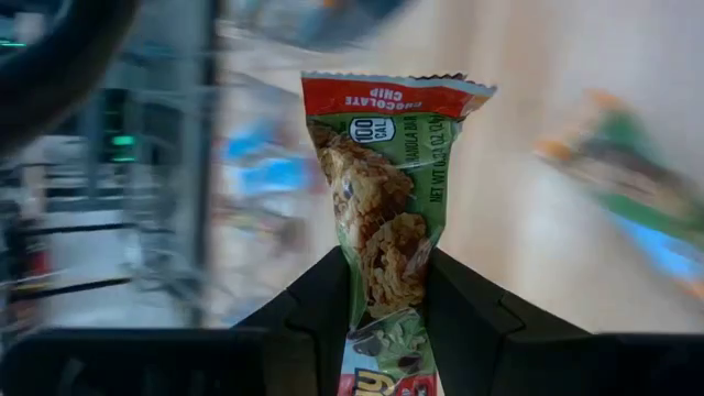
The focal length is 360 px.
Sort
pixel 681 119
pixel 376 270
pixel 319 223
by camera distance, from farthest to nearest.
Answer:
pixel 319 223
pixel 681 119
pixel 376 270

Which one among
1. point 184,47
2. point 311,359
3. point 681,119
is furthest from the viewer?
point 184,47

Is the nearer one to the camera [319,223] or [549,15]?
[549,15]

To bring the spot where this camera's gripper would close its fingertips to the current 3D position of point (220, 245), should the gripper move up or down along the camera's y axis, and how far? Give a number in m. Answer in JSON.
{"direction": "down", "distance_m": 0.038}

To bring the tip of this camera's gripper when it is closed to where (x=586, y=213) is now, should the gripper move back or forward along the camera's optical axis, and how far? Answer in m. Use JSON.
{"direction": "forward", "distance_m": 0.077}

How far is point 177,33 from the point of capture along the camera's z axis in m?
0.441

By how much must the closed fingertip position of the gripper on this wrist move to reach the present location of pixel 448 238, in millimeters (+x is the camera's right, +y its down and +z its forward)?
(54, 6, 133)

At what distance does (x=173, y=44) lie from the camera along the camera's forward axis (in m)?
0.447

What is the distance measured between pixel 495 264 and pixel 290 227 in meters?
0.207

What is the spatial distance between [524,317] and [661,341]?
0.097ft

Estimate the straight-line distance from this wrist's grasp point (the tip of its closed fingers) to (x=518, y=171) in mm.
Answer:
137

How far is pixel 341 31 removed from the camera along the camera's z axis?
0.989 feet

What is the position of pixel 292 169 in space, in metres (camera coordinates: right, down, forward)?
(-0.059, -0.030, 0.339)

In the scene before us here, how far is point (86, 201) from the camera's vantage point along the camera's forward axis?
2734mm

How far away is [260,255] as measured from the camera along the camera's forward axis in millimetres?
401

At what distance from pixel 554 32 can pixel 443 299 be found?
184mm

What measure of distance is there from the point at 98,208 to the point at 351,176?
3.321m

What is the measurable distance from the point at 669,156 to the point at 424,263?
15.2 cm

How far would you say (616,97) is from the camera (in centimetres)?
17.6

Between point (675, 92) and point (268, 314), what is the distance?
0.659 ft

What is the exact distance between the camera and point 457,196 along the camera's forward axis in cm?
23.7

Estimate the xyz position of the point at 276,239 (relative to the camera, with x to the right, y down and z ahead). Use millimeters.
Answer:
(-82, 40, 378)

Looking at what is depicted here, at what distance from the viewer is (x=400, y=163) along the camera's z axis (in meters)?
0.088

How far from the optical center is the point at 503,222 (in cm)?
21.7

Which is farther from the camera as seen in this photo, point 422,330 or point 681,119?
point 681,119

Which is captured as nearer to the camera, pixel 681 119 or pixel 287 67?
pixel 681 119

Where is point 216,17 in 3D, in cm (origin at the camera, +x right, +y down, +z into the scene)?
(-17.8, -23.7, 45.4)
